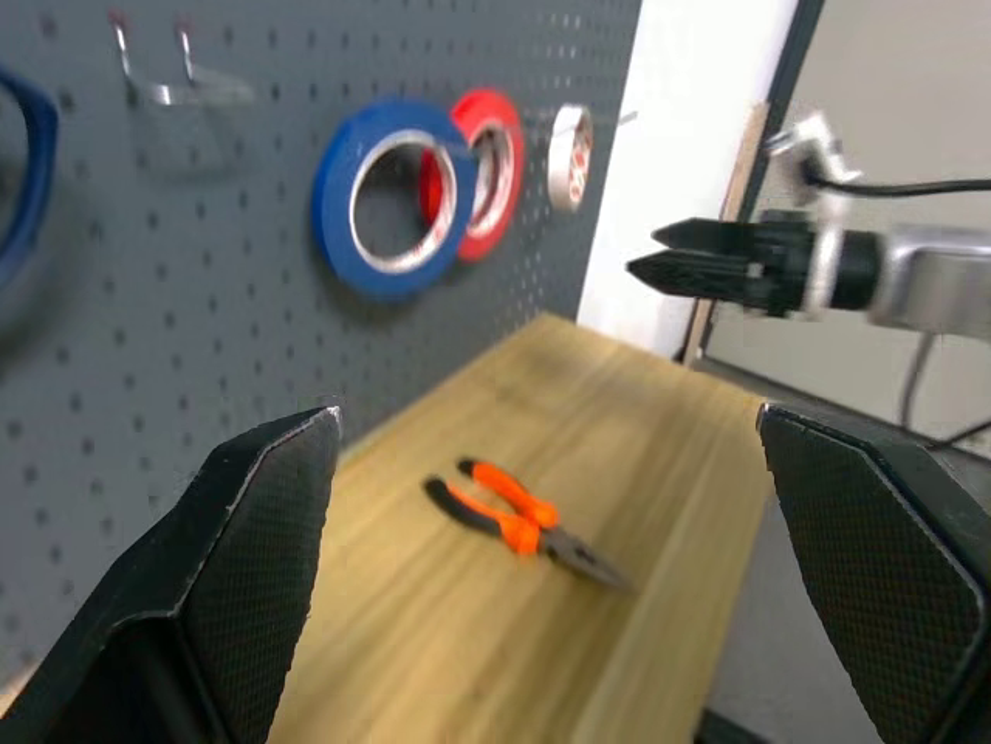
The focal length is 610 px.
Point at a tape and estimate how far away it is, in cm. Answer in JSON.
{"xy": [390, 124], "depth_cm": 33.3}
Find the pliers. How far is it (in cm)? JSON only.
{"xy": [531, 530], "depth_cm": 40.4}
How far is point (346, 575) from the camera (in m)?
0.369
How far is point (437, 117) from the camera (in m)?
0.358
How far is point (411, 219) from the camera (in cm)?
40.7
